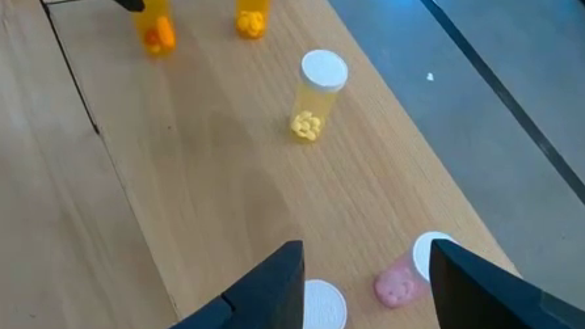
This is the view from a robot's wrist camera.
The three-part move needed to put the fingertips on the white cap near 327,312 is 1.4cm to the left, 5.4cm down and 4.8cm forward.
The three-part move needed to put the fingertips on the pink bottle is 2.2cm to the right, 8.1cm down and 10.5cm forward.
